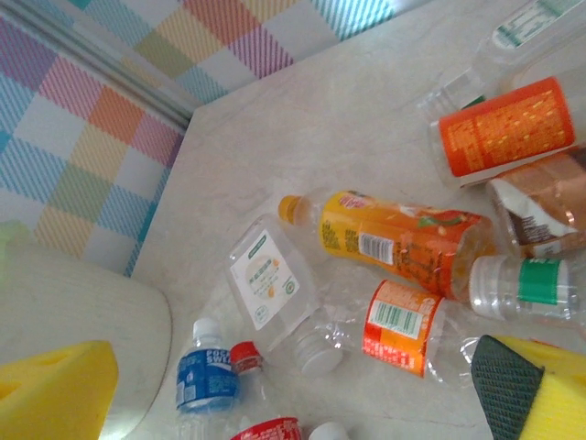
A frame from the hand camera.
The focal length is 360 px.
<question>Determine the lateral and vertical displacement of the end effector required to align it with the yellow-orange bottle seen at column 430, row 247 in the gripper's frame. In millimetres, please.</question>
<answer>Shift 92 millimetres to the right and 48 millimetres down.</answer>
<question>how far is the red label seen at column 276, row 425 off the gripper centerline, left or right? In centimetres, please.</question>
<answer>1.2 centimetres to the left, roughly.</answer>
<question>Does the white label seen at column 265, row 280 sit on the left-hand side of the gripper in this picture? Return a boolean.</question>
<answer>True</answer>
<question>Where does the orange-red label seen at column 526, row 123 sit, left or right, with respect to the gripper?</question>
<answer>It's right for the orange-red label seen at column 526, row 123.</answer>
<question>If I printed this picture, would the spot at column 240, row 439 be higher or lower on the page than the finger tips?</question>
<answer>The spot at column 240, row 439 is lower in the picture.</answer>
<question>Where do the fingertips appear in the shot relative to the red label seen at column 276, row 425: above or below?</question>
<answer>The fingertips appear above the red label seen at column 276, row 425 in the shot.</answer>
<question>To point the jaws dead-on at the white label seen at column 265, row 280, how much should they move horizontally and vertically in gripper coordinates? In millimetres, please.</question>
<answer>Aligning the claw with the white label seen at column 265, row 280 in the gripper's own frame takes 24 millimetres to the left and 131 millimetres down.</answer>
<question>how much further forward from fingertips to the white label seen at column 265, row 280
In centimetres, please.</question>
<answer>21.8 centimetres ahead.</answer>
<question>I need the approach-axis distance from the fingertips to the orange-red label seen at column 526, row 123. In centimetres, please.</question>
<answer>Still 17.1 centimetres.</answer>
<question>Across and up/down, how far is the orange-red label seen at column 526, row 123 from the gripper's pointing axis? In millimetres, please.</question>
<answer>The alignment correction needed for the orange-red label seen at column 526, row 123 in the gripper frame is 154 millimetres to the right and 27 millimetres up.</answer>
